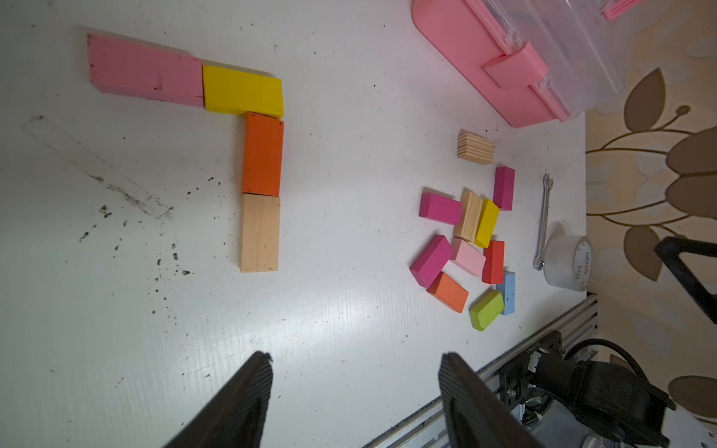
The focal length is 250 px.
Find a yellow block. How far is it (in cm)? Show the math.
Location: (242, 90)
Opposite edges: (240, 114), (245, 72)
Apparent size = √((245 − 240)² + (114 − 72)²) = 42 px
True size ≈ 3.1 cm
Distance from the camera = focal length × true size ÷ apparent size = 250 × 3.1 ÷ 42 = 18.5 cm
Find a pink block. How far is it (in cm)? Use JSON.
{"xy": [145, 69], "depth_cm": 16.6}
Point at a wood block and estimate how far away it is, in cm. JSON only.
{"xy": [258, 233], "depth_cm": 20.3}
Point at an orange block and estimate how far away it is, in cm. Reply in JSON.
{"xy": [262, 154], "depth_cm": 20.3}
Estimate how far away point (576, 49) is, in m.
0.27
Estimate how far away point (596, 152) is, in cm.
57.1
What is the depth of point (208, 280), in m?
0.20
